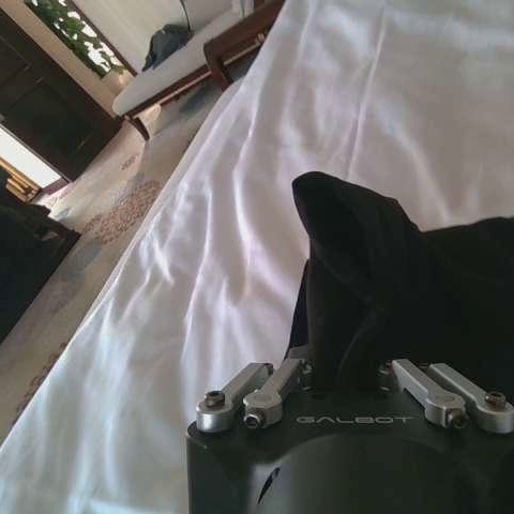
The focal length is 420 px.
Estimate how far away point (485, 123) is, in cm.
35.1
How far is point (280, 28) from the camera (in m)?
0.925
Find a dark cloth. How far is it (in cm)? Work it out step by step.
Location: (170, 38)
Edges: (146, 57), (185, 27)
Size in pixels = √((185 - 146)² + (57 - 27)²) = 49 px
Real size ≈ 41.9 cm
Distance from the camera = focal length × real size / size in pixels = 420 × 41.9 / 49 = 359.1 cm
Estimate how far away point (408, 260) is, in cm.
21.4
